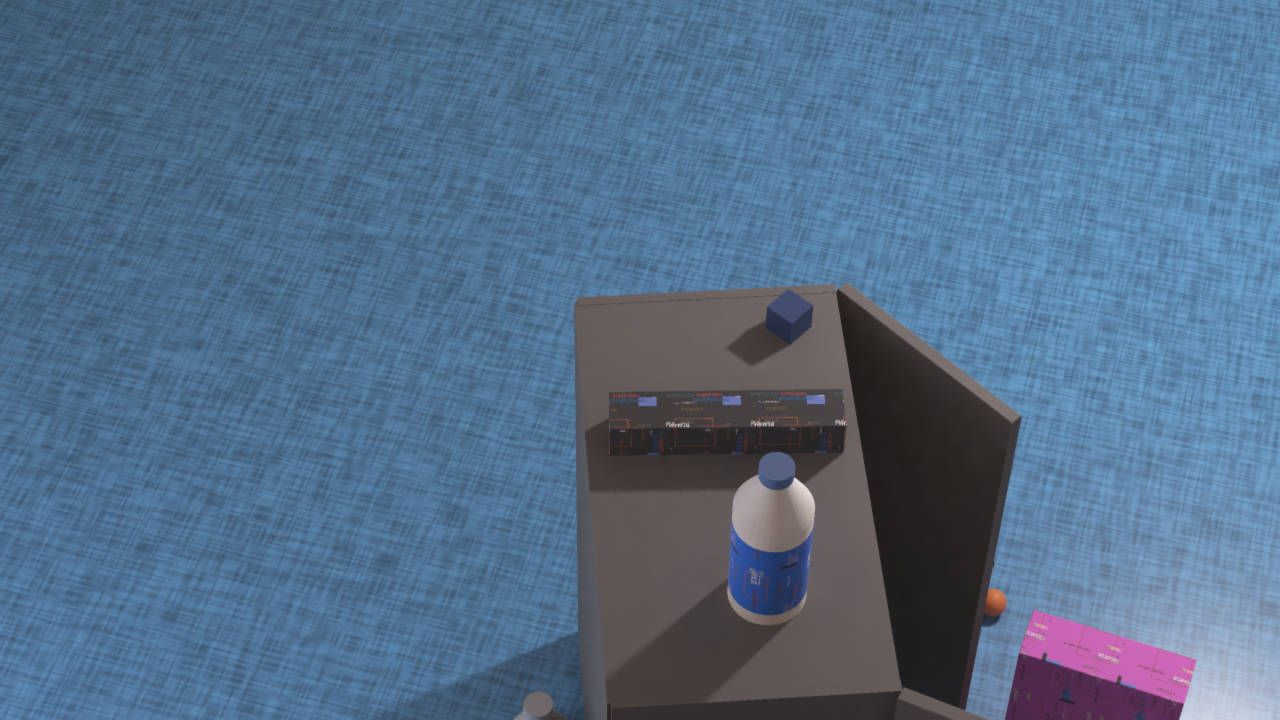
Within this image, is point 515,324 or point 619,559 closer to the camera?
point 619,559

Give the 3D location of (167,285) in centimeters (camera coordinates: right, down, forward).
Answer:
(-58.3, -9.2, 332.4)

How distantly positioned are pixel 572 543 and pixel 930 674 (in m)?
0.462

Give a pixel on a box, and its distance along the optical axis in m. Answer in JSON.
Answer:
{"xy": [727, 422], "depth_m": 2.425}

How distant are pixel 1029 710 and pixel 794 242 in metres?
0.813

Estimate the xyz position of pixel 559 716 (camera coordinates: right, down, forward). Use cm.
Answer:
(-8.3, 36.6, 276.3)

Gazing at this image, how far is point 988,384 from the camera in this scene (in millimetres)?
3237

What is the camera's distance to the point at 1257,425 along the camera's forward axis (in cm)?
320.1

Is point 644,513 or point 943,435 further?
point 943,435

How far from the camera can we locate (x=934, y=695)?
287.5 centimetres

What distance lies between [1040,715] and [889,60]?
1118 millimetres

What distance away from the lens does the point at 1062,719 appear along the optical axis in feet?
9.101

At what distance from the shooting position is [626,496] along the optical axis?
7.939 ft

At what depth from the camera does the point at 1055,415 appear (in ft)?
10.522

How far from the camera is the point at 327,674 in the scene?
9.719 ft

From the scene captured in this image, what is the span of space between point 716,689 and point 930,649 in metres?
0.589

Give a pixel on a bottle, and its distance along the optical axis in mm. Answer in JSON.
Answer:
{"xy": [770, 543], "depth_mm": 2240}

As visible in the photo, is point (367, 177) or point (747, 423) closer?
point (747, 423)

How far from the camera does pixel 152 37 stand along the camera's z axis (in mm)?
3606
